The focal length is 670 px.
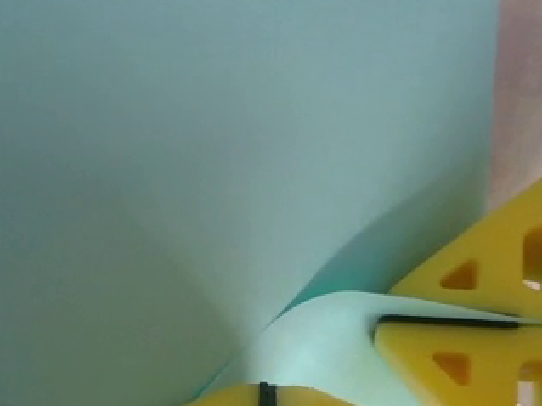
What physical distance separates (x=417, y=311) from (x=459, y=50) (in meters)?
0.041

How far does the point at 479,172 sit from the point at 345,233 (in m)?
0.041

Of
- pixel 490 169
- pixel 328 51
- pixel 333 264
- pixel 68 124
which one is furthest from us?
pixel 490 169

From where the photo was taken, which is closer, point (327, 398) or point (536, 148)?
point (327, 398)

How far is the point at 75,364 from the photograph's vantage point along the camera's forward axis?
70 millimetres

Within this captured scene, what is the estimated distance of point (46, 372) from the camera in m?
0.067

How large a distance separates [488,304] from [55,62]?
0.246 feet

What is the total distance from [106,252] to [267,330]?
1.31 inches

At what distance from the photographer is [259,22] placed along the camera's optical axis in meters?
0.069

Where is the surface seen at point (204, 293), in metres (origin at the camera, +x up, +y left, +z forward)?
(-0.011, 0.008, 0.081)

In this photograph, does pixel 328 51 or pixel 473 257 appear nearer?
pixel 328 51

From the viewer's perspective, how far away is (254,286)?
8.7 centimetres

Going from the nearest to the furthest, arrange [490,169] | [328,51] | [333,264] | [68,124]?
[68,124] → [328,51] → [333,264] → [490,169]

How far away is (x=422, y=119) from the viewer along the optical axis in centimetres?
10.3

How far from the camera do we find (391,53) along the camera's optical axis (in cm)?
8.9

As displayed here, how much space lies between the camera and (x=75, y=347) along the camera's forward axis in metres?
0.069

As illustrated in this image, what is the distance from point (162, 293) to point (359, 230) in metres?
0.037

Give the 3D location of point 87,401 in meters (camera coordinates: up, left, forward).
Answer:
(-0.022, 0.020, 0.074)

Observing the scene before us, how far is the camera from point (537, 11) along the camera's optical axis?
117mm

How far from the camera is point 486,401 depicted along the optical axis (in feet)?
0.320

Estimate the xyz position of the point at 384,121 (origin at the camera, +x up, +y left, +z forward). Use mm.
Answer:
(12, -16, 95)

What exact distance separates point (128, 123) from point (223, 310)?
3.1 centimetres

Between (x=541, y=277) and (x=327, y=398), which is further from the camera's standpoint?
(x=541, y=277)
